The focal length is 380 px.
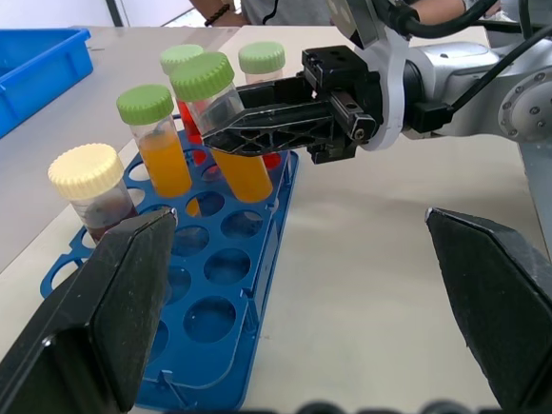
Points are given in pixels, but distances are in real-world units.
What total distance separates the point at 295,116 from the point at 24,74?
41.8 centimetres

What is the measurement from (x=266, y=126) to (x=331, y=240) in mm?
112

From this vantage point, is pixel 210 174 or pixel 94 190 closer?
pixel 94 190

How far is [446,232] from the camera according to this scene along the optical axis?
92mm

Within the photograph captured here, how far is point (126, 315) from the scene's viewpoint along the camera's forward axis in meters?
0.070

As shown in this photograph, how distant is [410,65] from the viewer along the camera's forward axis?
23.3cm

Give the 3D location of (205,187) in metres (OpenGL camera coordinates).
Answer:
(-0.053, 0.014, -0.278)

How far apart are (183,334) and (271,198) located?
10.9cm

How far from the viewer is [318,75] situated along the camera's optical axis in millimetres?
224

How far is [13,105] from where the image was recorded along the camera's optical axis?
447 mm

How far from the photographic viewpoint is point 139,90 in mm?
243

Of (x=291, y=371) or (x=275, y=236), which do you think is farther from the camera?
(x=275, y=236)

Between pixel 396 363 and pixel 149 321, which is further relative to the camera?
pixel 396 363

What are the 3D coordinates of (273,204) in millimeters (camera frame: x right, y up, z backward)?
(-2, 2, -258)

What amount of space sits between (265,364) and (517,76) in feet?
0.751

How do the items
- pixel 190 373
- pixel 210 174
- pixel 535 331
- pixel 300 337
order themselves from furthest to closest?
pixel 210 174
pixel 300 337
pixel 190 373
pixel 535 331

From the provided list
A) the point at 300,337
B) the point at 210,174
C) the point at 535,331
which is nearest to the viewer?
the point at 535,331

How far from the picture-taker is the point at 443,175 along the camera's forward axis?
1.072 feet

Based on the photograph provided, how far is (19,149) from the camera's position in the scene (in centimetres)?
43.0

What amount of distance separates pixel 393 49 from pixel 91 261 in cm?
18.9

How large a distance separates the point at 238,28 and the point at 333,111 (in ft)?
1.834

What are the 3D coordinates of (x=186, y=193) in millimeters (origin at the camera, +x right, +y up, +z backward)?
(-67, 10, -277)

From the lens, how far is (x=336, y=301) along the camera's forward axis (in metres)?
0.246
